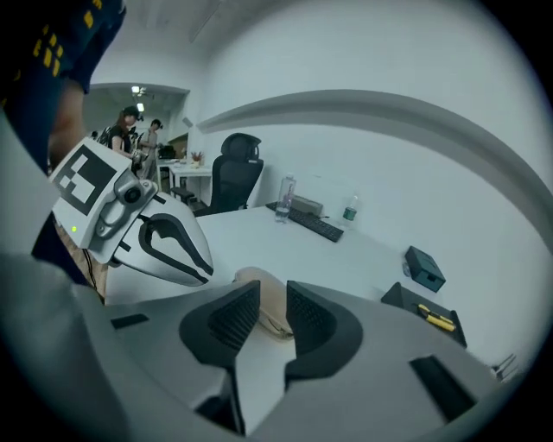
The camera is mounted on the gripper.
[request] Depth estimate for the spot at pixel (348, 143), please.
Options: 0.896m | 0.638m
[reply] 0.638m
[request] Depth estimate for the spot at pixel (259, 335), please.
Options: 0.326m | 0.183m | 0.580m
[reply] 0.183m
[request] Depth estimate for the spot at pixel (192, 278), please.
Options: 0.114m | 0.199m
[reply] 0.114m
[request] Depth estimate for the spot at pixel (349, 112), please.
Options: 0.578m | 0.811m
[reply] 0.578m
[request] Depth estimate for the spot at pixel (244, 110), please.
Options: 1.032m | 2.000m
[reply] 1.032m
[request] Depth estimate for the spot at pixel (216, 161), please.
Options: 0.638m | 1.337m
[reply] 0.638m
